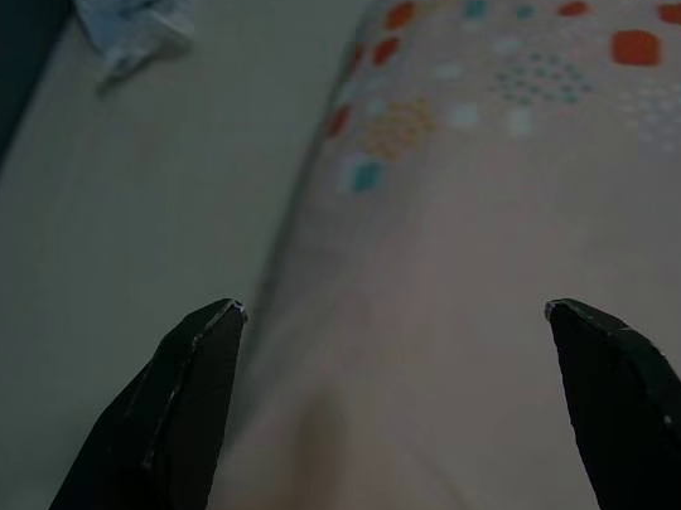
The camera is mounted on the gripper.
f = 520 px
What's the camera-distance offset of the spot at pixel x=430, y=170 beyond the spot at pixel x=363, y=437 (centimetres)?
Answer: 7.6
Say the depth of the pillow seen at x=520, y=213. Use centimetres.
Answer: 28.3
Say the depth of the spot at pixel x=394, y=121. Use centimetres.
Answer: 36.3
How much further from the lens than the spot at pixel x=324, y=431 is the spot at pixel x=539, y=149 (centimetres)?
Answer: 5.5
